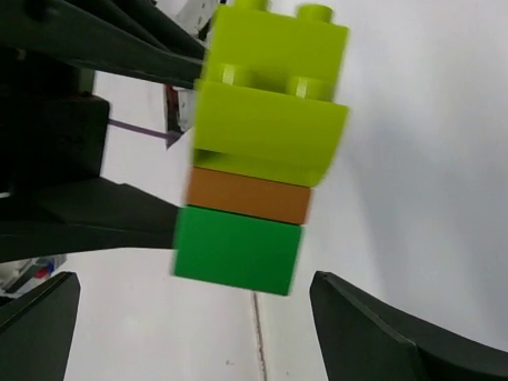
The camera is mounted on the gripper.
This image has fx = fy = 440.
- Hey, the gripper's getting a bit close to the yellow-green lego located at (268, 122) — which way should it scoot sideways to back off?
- Left.
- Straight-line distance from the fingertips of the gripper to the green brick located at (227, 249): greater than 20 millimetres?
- Yes.
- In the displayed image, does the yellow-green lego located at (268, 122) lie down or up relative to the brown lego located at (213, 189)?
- Up.
